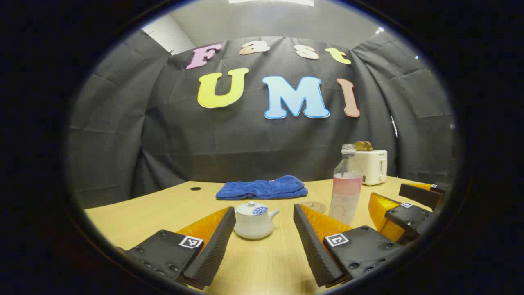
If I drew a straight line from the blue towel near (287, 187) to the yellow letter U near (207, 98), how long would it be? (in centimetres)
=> approximately 71.9 cm
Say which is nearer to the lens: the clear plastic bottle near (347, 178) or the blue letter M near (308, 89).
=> the clear plastic bottle
